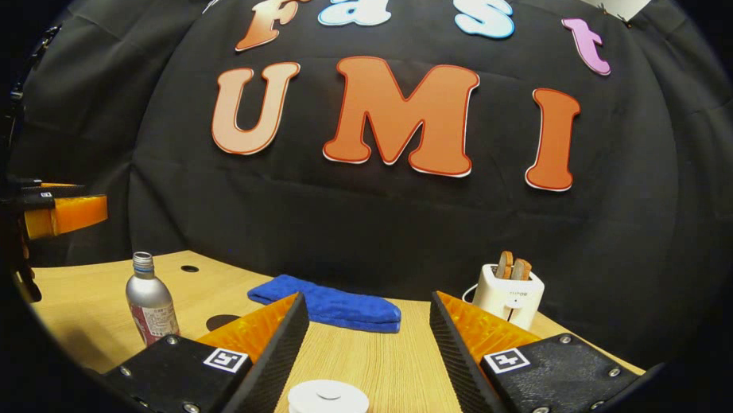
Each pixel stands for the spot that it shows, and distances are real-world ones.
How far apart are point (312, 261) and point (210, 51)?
912mm

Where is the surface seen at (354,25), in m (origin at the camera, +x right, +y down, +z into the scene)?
(-0.038, -0.611, 0.579)

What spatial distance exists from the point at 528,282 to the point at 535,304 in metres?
0.055

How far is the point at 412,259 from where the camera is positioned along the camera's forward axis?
0.641 m

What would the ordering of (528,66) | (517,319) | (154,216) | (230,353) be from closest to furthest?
(230,353) → (517,319) → (528,66) → (154,216)

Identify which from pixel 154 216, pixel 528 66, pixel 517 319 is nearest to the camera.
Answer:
pixel 517 319

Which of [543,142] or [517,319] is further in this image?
[543,142]

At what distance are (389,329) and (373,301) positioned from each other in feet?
0.355

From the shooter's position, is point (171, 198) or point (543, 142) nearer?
point (543, 142)

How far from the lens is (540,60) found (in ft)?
1.545

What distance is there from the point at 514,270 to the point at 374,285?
14.62 inches

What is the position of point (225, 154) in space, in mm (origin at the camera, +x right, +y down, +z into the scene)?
(-409, -161, 637)

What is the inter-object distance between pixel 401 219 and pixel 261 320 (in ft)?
1.735

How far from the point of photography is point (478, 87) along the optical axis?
0.522m

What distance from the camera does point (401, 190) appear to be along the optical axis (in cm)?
61.1

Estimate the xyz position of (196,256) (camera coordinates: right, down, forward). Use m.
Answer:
(-0.556, 0.200, 0.686)

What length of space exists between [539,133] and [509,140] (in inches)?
3.56

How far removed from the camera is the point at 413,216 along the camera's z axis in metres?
0.618

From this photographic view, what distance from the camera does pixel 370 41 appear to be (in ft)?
1.882

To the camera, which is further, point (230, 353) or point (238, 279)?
point (238, 279)

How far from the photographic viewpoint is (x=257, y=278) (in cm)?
66.6

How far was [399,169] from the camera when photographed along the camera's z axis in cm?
60.2

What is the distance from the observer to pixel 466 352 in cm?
8.5
